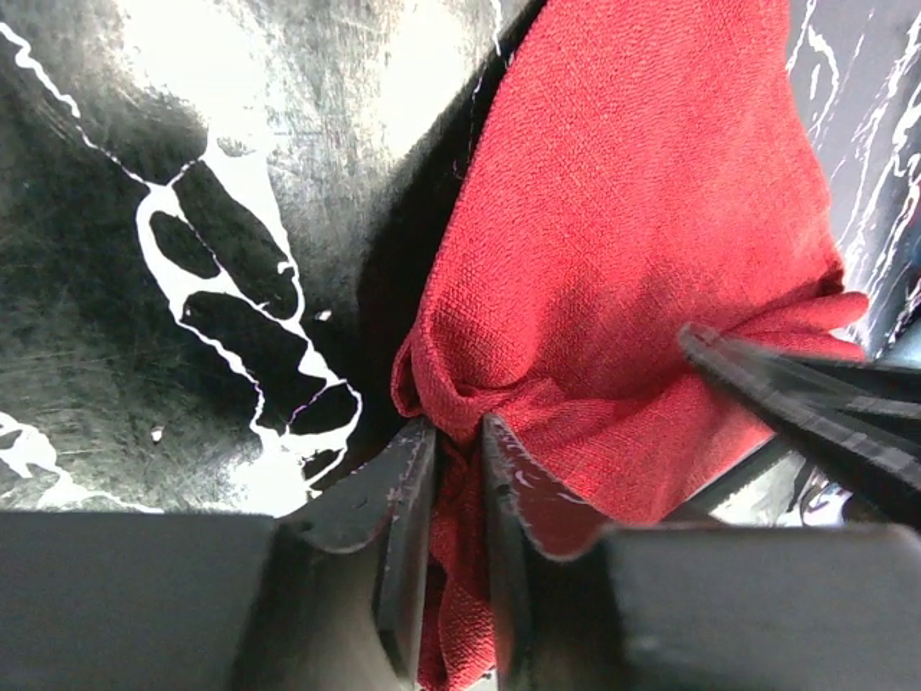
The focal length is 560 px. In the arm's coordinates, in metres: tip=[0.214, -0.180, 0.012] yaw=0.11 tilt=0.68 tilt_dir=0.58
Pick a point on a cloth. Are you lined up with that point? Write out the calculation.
Cloth: at (643, 197)
Where the gripper would land, going straight down: (442, 411)
Offset right in the image ≈ 0.067 m
Offset up in the image ≈ 0.048 m
Image right, in the arm's axes = (cos(yaw), sin(yaw)) = (cos(0.11), sin(0.11)) = (0.994, 0.110)
Image up, in the arm's axes = (-sin(yaw), cos(yaw)) = (-0.110, 0.994)
Move = offset right * image right + offset up * image up = 0.067 * (0.994, 0.110) + 0.048 * (-0.110, 0.994) = (0.061, 0.055) m
Target = tip + move = (0.214, -0.180) + (0.061, 0.055) = (0.275, -0.125) m
Length of the move = sqrt(0.061^2 + 0.055^2) = 0.082 m
Lined up (within 0.02 m)? 0.082 >= 0.02, so no
